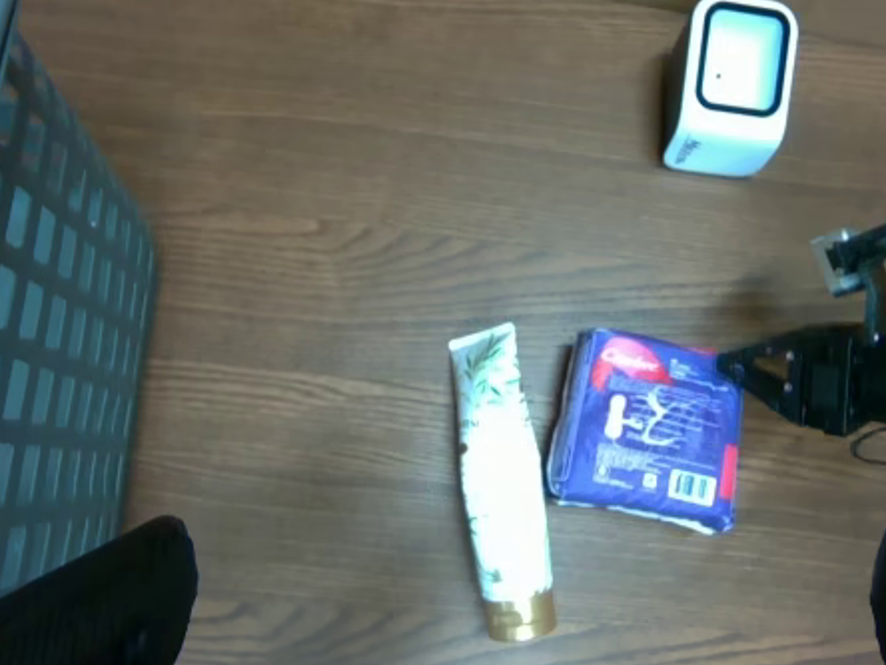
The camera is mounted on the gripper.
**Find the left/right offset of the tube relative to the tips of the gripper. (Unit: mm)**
16 millimetres left

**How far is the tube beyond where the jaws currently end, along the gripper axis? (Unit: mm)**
283 millimetres

